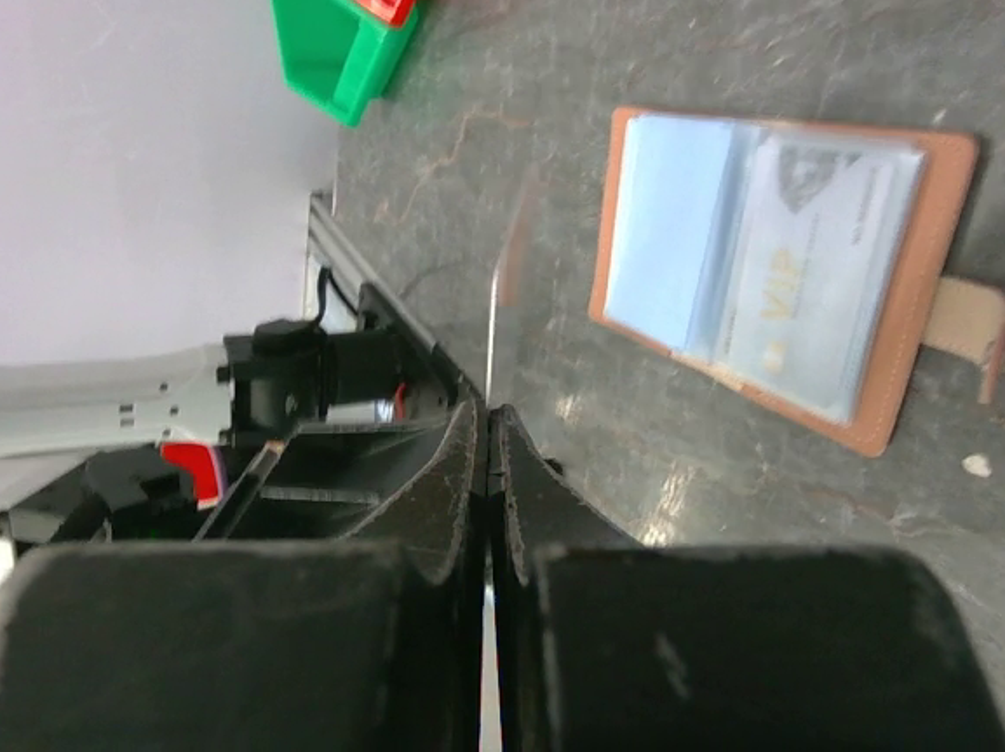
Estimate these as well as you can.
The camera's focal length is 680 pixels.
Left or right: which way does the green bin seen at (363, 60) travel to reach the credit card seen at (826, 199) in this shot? right
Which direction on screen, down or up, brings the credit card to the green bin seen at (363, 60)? up
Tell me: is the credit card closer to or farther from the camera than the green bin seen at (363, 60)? closer
